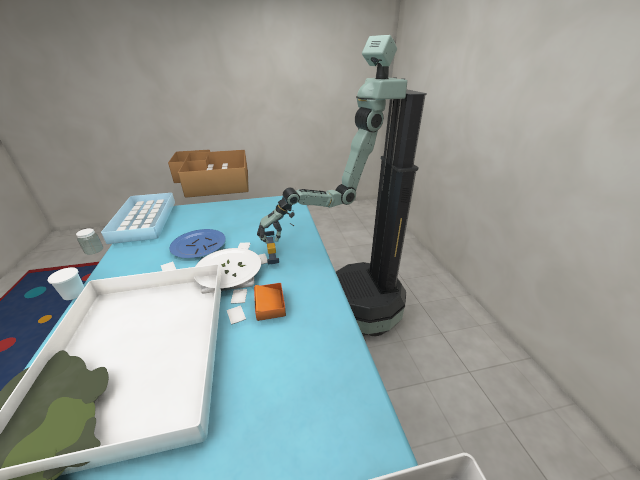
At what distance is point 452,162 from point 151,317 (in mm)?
2347

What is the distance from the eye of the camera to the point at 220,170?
2157 mm

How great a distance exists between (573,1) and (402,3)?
1.889 m

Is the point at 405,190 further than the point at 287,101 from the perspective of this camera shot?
No

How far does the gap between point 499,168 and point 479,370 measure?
4.284 ft

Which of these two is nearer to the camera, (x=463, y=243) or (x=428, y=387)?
(x=428, y=387)

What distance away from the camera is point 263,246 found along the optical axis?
5.365 feet

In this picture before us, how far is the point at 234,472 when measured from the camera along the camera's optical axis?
0.745m

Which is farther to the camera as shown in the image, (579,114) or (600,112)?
(579,114)

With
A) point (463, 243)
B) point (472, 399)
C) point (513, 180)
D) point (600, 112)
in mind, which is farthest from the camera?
point (463, 243)

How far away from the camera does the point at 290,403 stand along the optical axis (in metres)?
0.893

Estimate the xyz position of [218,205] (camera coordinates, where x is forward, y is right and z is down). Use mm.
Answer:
(2092, -732, -249)

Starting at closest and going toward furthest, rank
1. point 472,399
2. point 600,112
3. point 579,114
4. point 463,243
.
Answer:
point 600,112 < point 579,114 < point 472,399 < point 463,243

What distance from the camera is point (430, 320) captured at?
6.994 feet

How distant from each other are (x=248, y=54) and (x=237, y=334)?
108.93 inches

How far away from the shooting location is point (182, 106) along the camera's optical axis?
9.549ft

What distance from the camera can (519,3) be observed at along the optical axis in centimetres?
165.4

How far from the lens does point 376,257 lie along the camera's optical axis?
79.23 inches

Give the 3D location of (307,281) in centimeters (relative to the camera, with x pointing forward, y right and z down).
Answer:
(137.8, -5.9, 19.7)

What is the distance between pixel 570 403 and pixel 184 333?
2059 millimetres

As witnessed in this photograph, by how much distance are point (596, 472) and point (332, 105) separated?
3.380 metres

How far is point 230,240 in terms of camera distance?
169.1cm

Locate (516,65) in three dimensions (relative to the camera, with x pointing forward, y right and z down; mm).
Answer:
(1719, 1164, -1034)
